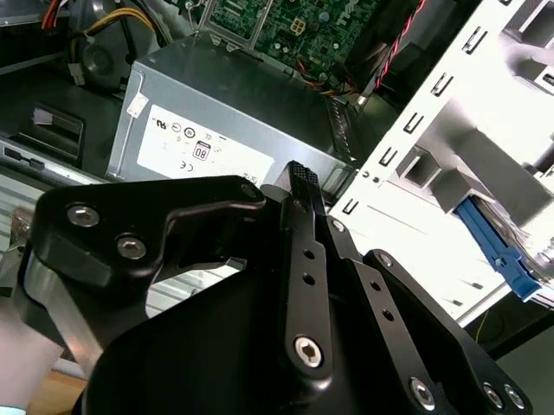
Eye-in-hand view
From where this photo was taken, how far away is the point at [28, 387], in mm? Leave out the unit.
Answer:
381
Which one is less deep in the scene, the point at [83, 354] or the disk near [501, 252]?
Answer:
point at [83, 354]
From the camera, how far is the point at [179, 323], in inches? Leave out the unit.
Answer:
2.6
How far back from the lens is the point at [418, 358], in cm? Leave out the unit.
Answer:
7.5
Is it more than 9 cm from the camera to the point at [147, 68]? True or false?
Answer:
true
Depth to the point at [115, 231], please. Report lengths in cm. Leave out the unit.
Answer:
7.4
